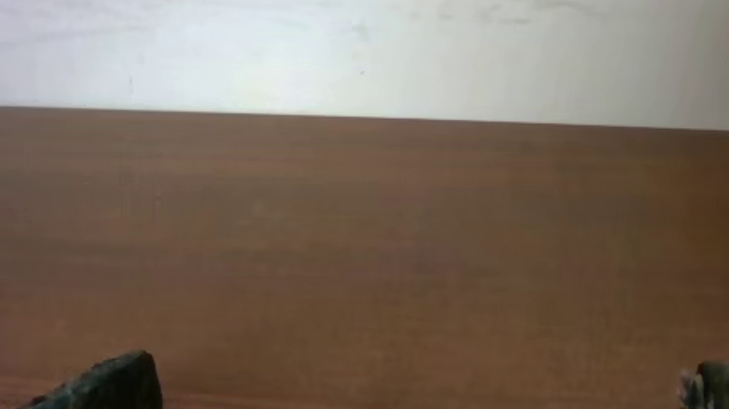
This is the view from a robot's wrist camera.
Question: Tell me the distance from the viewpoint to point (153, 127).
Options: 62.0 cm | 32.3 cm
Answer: 62.0 cm

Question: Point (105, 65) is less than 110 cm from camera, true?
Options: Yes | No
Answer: Yes

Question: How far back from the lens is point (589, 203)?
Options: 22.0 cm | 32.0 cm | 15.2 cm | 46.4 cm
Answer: 46.4 cm

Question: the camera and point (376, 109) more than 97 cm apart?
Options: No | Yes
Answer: No

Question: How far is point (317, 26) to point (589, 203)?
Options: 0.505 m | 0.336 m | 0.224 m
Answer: 0.336 m

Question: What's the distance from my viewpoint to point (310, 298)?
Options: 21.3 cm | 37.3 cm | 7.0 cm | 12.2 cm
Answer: 37.3 cm

